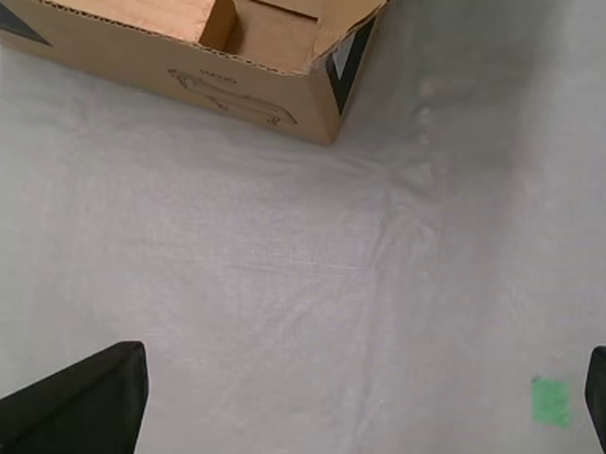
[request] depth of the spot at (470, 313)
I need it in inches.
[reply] 12.0in
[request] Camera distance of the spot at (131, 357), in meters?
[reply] 0.100m
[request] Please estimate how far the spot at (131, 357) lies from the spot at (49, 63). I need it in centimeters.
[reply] 30.9cm
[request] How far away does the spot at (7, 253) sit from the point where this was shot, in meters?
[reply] 0.345m
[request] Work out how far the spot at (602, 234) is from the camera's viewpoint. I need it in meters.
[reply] 0.302m
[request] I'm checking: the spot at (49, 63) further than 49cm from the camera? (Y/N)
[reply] N
